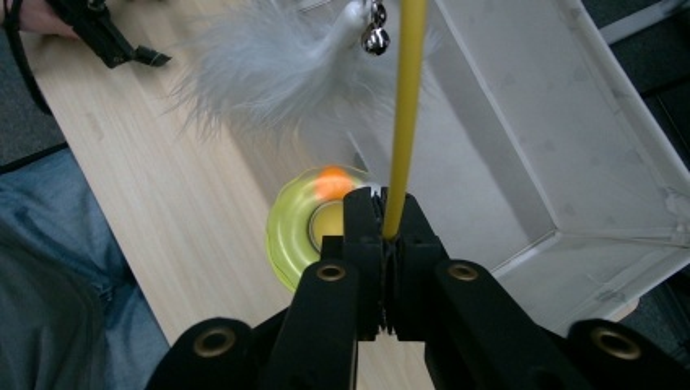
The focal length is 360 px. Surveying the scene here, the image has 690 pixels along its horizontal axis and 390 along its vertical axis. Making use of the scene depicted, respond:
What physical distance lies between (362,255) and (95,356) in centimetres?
49.6

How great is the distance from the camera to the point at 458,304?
6.3 cm

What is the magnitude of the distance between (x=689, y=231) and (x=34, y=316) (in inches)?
26.56

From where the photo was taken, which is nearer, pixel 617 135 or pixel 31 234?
pixel 617 135

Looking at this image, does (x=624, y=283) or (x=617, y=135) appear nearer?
(x=624, y=283)

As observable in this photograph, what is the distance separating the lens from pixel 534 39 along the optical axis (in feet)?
1.352

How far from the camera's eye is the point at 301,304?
0.211ft

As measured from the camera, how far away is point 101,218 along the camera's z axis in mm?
453

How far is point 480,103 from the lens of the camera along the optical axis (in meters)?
0.512

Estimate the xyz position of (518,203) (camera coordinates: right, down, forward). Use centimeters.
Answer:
(24.7, 1.3, 50.0)

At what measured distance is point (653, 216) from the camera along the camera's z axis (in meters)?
0.371

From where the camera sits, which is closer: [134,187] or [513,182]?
[134,187]

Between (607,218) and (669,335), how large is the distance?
48.47 inches

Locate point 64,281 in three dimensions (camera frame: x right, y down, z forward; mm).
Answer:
(-332, 104, 416)

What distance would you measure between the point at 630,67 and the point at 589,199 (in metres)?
1.331

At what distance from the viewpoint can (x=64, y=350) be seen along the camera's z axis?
1.305 feet

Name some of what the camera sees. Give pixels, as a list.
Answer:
- small bell (375, 39)
- wand (404, 98)
- feather (269, 80)

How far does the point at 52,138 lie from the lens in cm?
103.1
